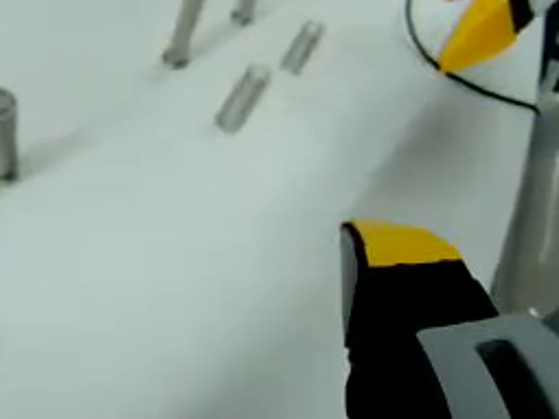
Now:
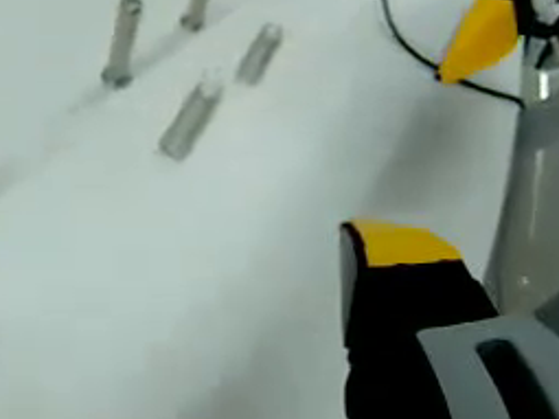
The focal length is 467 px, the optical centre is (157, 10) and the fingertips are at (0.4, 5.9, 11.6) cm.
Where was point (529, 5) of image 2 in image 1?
[526, 6]
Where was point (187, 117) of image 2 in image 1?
[239, 97]
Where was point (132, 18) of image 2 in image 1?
[197, 3]
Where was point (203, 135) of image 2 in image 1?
[252, 115]
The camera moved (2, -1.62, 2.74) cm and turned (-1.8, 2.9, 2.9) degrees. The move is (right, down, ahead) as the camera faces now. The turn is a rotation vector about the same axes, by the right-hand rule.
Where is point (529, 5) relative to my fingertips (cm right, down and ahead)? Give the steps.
In image 1: (526, 6)
Lens distortion: too large to triangulate
Depth by eye ~ 16.7 cm
Right of the camera ~ 17.4 cm
Down from the camera ~ -0.2 cm
Offset = (right, down, depth) - fingertips = (17.4, -0.2, 16.7) - (0.4, 5.9, 11.6) = (17.0, -6.1, 5.1) cm
Between the fingers? no
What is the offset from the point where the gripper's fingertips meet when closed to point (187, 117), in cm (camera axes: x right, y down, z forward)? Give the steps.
In image 1: (239, 97)
Lens distortion: small
With the camera's turn undone = (239, 97) rotated by (1.8, -2.9, -2.9) degrees = (218, 78)
Disparity in y = 78 - 117 = -39 px
Pixels from centre = 78 - 10 = 68 px
Depth = (focal length * move down - pixels from centre * move ahead) / disparity = (467 * (-1.62) - 68 * 2.74) / (-39) = (-756.54 - 186.32) / (-39) = -942.86 / (-39) = 24.2 cm
Right of the camera = (x - centre x) * depth / focal length = (187 - 157) * 24.2 / 467 = 1.6 cm
Down from the camera = (y - centre y) * depth / focal length = (117 - 10) * 24.2 / 467 = 5.5 cm
Offset = (right, down, depth) - fingertips = (1.6, 5.5, 24.2) - (0.4, 5.9, 11.6) = (1.2, -0.4, 12.6) cm
Between the fingers? no
